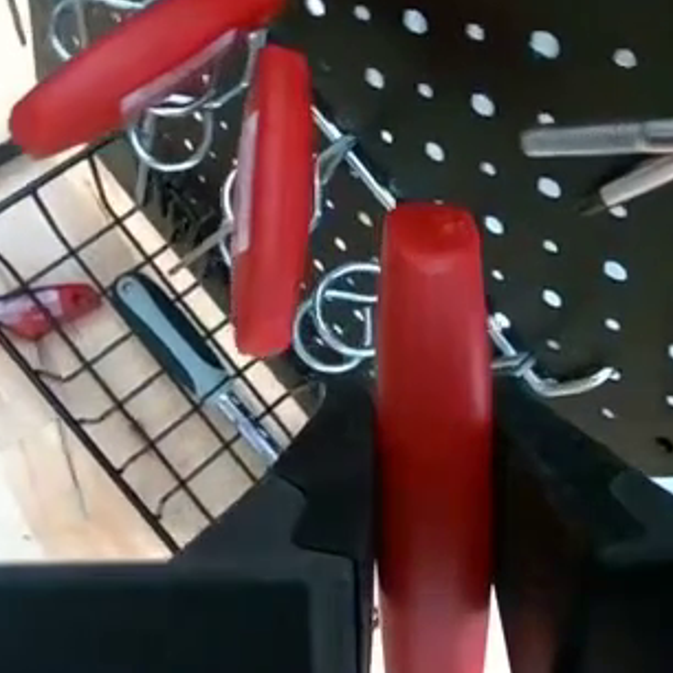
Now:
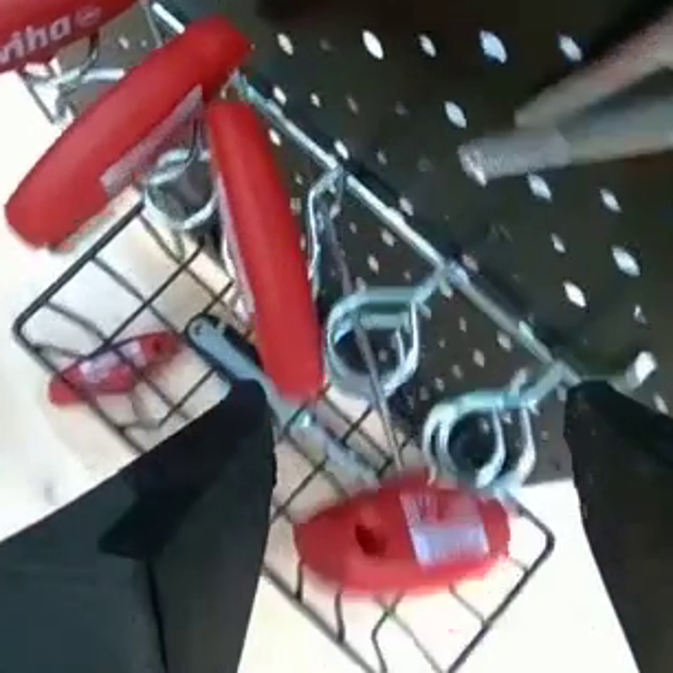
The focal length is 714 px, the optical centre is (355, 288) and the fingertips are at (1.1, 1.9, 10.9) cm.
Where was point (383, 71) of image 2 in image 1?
[416, 51]
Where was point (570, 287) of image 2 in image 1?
[548, 291]
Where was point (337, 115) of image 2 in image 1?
[349, 86]
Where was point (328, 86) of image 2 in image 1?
[349, 56]
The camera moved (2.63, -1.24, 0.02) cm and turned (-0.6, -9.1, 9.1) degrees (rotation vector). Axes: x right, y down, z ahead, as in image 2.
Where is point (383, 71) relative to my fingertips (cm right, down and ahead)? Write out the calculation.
Same point in image 1: (416, 51)
Lens distortion: small
With the camera's turn undone = (416, 51) rotated by (0.6, 9.1, -9.1) degrees = (492, 21)
Parallax in x = 492 - 383 = 109 px
Pixels from centre = 492 - 355 = 137 px
Depth = (focal length × move right - pixels from centre × move ahead) / parallax = (714 × 2.63 - 137 × 0.02) / 109 = (1877.82 - 2.74) / 109 = 1875.08 / 109 = 17.2 cm
Right of the camera = (x - centre x) × depth / focal length = (383 - 355) × 17.2 / 714 = 0.7 cm
Down from the camera = (y - centre y) × depth / focal length = (71 - 288) × 17.2 / 714 = -5.2 cm
Offset = (right, down, depth) - fingertips = (0.7, -5.2, 17.2) - (1.1, 1.9, 10.9) = (-0.4, -7.1, 6.3) cm
Would the fingertips close on that exact spot? no
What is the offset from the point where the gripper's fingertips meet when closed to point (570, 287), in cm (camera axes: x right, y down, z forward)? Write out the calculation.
Same point in image 1: (548, 291)
Lens distortion: small
With the camera's turn undone = (548, 291) rotated by (0.6, 9.1, -9.1) degrees = (673, 242)
Parallax in x = 673 - 570 = 103 px
Pixels from centre = 673 - 355 = 318 px
Depth = (focal length × move right - pixels from centre × move ahead) / parallax = (714 × 2.63 - 318 × 0.02) / 103 = (1877.82 - 6.36) / 103 = 1871.46 / 103 = 18.2 cm
Right of the camera = (x - centre x) × depth / focal length = (570 - 355) × 18.2 / 714 = 5.5 cm
Down from the camera = (y - centre y) × depth / focal length = (287 - 288) × 18.2 / 714 = 0.0 cm
Offset = (right, down, depth) - fingertips = (5.5, 0.0, 18.2) - (1.1, 1.9, 10.9) = (4.4, -1.9, 7.3) cm
Would the fingertips close on that exact spot? no
